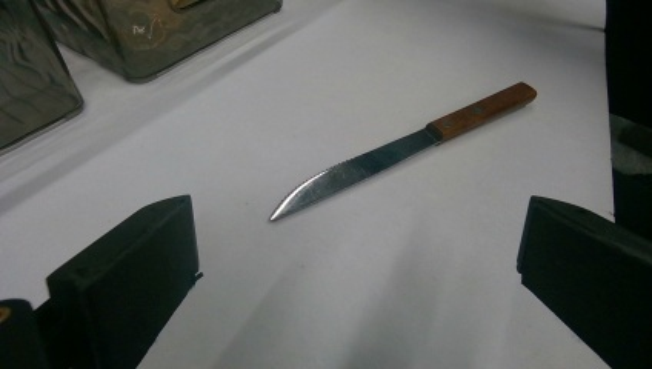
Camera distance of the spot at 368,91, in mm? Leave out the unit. 225
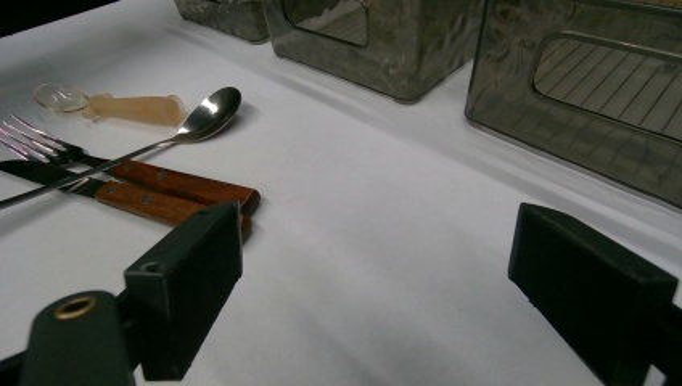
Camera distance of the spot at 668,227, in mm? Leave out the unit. 147
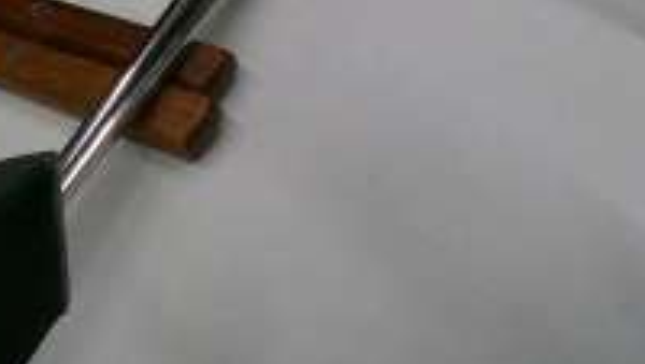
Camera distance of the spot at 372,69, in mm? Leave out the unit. 187
